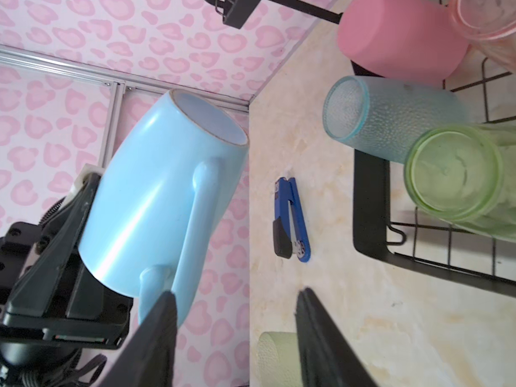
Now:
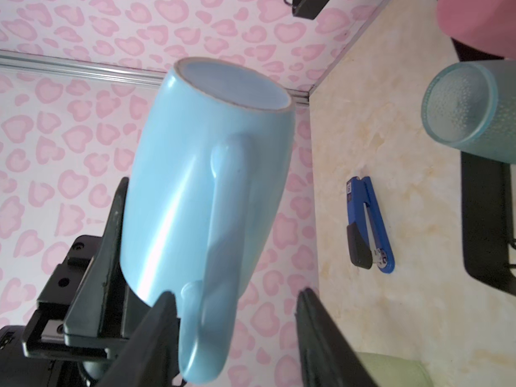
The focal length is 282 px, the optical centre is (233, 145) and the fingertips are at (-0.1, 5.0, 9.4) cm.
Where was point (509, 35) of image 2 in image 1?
[384, 60]
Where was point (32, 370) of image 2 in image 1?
out of view
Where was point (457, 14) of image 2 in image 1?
[350, 39]
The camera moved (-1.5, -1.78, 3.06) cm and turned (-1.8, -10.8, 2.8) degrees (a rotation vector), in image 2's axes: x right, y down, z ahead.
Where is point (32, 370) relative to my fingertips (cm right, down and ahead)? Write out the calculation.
Same point in image 1: out of view, so can't triangulate
Depth: about 20.2 cm
Right of the camera: about -14.5 cm
Down from the camera: about 15.1 cm
Offset = (right, down, depth) - fingertips = (-14.5, 15.1, 20.2) - (-0.1, 5.0, 9.4) = (-14.4, 10.1, 10.8) cm
Between the fingers? no
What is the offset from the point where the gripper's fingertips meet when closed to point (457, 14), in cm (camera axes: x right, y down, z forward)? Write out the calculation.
Same point in image 1: (350, 39)
Lens distortion: small
Corrected for the turn = (350, 39) rotated by (1.8, 10.8, -2.8) degrees = (414, 9)
Shift in x = 414 - 457 = -43 px
Pixels from centre = 414 - 233 = 181 px
Depth = (focal length * move right - pixels from centre * move ahead) / shift = (282 * (-1.5) - 181 * 3.06) / (-43) = (-423 - 553.86) / (-43) = -976.86 / (-43) = 22.7 cm
Right of the camera: about 18.1 cm
Down from the camera: about -10.0 cm
Offset = (right, down, depth) - fingertips = (18.1, -10.0, 22.7) - (-0.1, 5.0, 9.4) = (18.2, -15.0, 13.3) cm
Between the fingers? no
